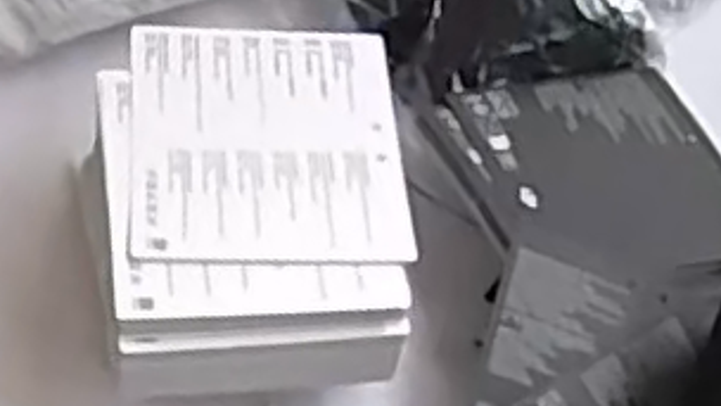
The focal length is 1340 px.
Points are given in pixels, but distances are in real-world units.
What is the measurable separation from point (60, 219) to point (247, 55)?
0.096 metres

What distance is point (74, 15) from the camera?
52.9cm

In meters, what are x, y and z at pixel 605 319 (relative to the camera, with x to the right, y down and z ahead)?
(0.083, 0.039, 0.470)

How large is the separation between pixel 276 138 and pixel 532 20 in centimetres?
14.1

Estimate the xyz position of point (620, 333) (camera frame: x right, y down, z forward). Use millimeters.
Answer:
(88, 44, 470)

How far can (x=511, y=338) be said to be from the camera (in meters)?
0.458

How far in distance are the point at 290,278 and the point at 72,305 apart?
10.3cm

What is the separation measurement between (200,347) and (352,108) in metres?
0.109

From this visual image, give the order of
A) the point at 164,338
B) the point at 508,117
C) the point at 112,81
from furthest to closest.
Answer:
the point at 508,117, the point at 112,81, the point at 164,338

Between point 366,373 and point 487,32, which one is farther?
point 487,32

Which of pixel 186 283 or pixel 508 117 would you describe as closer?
pixel 186 283

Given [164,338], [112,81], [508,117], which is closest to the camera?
[164,338]

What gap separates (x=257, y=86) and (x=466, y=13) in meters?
0.121

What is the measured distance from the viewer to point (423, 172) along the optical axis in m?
0.534

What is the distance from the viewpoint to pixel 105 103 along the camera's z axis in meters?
0.459

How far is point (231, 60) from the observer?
474 millimetres

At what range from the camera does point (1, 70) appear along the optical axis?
0.527m

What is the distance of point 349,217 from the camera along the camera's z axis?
44.1cm

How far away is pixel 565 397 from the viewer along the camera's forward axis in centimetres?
45.4

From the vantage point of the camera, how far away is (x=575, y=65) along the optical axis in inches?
21.93

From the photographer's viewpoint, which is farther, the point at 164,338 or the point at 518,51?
the point at 518,51

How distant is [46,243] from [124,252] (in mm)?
87

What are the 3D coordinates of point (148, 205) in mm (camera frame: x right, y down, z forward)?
(-68, 1, 429)
